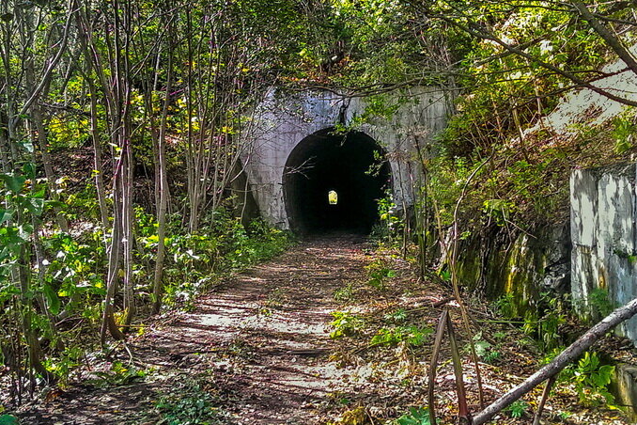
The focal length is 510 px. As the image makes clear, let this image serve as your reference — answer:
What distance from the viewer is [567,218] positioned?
4.27 meters

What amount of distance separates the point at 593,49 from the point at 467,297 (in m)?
3.31

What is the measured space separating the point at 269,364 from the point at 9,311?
196 cm

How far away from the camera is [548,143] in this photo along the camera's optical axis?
18.4 ft

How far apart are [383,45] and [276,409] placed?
401cm

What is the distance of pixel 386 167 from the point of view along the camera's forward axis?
570 inches

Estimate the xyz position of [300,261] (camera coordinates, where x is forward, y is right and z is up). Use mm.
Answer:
(10542, -372, -1012)

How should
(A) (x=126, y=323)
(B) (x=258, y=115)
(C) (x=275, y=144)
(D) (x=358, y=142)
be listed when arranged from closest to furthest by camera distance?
1. (A) (x=126, y=323)
2. (B) (x=258, y=115)
3. (C) (x=275, y=144)
4. (D) (x=358, y=142)

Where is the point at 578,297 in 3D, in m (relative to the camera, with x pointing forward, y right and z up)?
(3.78, 1.95, -0.64)

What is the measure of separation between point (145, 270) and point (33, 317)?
319cm

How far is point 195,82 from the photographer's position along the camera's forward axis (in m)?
8.53

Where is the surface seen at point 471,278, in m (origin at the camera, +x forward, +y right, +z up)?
(6.32, 1.91, -0.83)

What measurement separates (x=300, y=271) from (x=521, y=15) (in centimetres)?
625

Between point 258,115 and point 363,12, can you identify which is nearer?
point 363,12

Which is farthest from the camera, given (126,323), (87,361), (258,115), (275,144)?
(275,144)

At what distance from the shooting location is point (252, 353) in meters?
4.61

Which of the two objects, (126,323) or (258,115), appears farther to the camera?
(258,115)

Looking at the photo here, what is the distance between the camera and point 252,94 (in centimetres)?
1010

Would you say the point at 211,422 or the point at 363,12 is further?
the point at 363,12

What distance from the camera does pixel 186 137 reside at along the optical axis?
8.80 m

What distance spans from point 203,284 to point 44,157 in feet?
9.83

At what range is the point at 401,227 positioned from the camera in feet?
37.0

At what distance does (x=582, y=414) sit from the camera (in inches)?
116
